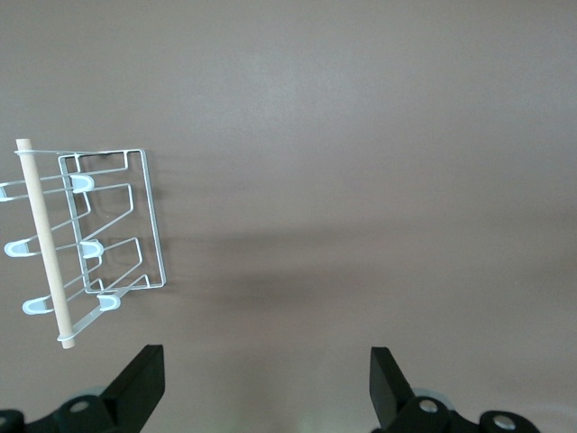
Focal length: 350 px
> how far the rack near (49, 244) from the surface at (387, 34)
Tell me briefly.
Approximately 52.9 cm.
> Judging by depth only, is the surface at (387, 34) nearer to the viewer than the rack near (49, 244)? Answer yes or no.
No.
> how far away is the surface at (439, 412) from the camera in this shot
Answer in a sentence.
I'd say 10.0 cm.
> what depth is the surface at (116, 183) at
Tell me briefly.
Roughly 55.1 cm.
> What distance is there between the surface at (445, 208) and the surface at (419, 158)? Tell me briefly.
approx 9.5 cm
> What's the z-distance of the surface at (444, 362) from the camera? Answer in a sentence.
The surface at (444, 362) sits about 63.0 cm away.
